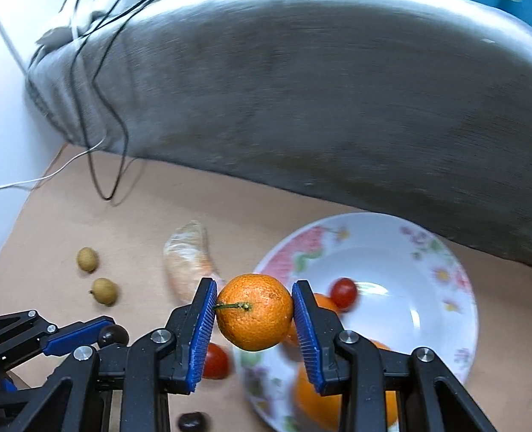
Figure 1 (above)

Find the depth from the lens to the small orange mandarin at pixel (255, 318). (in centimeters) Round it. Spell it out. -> ten centimetres
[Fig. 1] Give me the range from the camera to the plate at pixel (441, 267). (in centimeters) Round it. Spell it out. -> sixteen centimetres
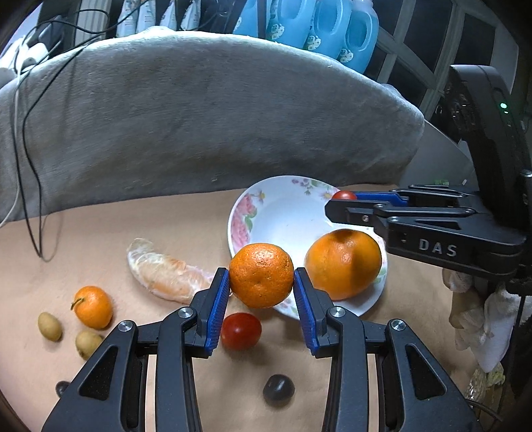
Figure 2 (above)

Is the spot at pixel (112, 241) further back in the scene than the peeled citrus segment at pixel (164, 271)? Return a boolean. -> true
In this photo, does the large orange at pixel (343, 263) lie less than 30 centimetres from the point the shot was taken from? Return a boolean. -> true
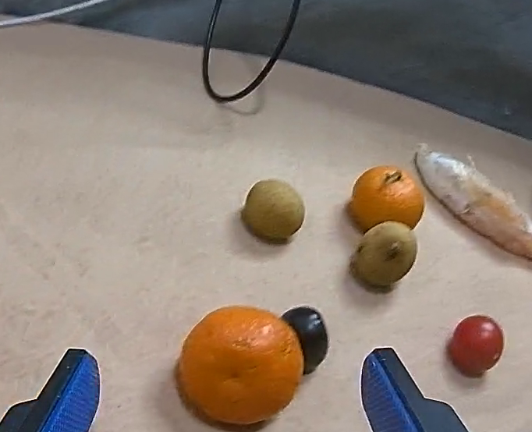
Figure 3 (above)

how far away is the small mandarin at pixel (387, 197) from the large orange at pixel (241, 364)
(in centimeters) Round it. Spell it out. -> twelve centimetres
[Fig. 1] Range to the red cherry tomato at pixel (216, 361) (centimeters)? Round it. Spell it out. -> sixteen centimetres
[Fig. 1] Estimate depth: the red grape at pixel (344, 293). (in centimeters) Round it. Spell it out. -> seventeen centimetres
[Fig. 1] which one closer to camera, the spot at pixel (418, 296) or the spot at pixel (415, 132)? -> the spot at pixel (415, 132)
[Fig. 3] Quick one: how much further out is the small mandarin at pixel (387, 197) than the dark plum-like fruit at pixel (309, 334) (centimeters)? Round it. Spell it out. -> five centimetres
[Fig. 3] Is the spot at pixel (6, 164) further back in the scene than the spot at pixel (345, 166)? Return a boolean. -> false
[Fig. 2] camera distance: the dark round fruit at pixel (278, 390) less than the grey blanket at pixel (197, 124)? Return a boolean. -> true
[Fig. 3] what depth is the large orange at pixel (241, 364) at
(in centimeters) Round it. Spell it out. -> fourteen centimetres
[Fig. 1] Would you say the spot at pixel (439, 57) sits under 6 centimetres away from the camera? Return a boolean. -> false
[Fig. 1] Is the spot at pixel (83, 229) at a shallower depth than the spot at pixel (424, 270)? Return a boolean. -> false
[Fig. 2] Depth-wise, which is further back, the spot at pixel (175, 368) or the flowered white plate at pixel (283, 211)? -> the flowered white plate at pixel (283, 211)
